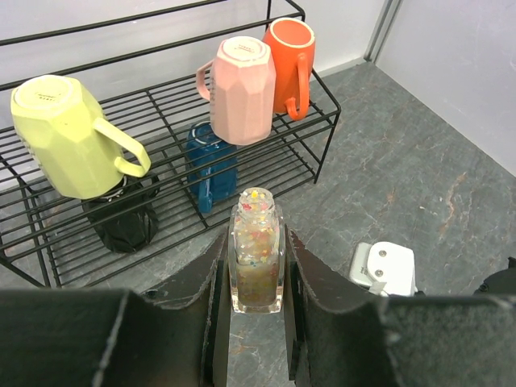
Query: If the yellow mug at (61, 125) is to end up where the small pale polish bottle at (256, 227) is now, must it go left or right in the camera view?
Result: right
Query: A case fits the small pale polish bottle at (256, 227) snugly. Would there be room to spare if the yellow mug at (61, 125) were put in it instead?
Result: no
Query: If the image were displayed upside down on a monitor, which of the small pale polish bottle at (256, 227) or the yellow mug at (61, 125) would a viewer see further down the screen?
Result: the yellow mug
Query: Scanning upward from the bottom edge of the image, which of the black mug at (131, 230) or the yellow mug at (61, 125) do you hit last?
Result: the yellow mug
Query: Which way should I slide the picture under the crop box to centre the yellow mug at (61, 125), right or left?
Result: right
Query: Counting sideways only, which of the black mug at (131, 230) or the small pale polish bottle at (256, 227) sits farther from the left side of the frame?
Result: the small pale polish bottle
